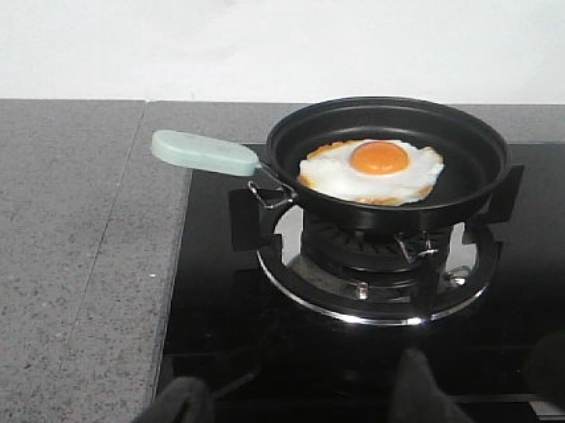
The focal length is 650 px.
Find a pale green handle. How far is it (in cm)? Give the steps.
Location: (180, 148)
Edge pixels: (151, 144), (258, 163)
Size in pixels = √((258 − 151)² + (163 − 144)²) = 109 px
Physical size ≈ 6.3 cm
Depth = focal length × physical size / size in pixels = 650 × 6.3 / 109 = 37.6 cm
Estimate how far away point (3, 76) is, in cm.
66.6
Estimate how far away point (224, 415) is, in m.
0.368
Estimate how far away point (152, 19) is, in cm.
63.9
